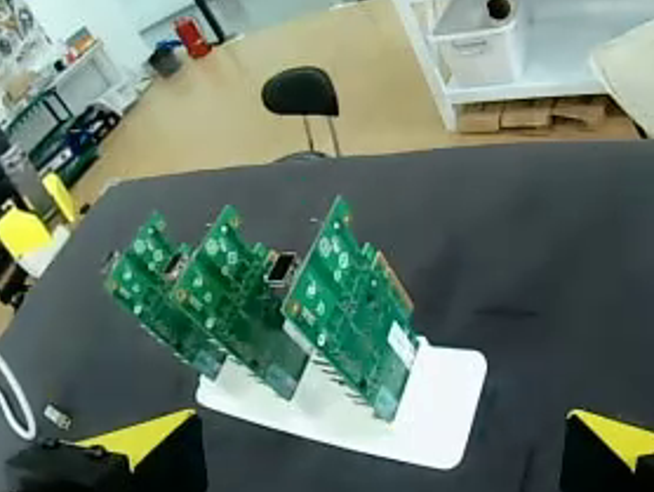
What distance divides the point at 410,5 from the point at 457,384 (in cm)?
143.3

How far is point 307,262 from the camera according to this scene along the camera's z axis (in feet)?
0.685

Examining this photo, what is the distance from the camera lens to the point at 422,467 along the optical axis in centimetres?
27.0

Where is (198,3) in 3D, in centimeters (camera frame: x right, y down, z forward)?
(-117.7, -208.3, 387.1)

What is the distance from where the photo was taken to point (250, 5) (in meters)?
3.750

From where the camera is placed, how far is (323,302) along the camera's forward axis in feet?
0.717

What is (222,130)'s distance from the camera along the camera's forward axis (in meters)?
2.775

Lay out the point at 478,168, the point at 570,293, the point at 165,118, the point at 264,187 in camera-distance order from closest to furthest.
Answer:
the point at 570,293, the point at 478,168, the point at 264,187, the point at 165,118

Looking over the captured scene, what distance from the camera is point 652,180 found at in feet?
1.046

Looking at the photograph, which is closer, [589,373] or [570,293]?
[589,373]

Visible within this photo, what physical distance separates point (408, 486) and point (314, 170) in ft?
1.210

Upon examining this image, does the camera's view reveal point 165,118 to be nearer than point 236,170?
No

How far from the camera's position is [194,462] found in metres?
0.099

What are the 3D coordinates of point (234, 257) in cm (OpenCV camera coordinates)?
(-5.2, 0.7, 27.6)

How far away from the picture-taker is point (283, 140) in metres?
2.320

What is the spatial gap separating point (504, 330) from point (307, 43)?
3.186 metres

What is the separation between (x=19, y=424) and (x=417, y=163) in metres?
0.567
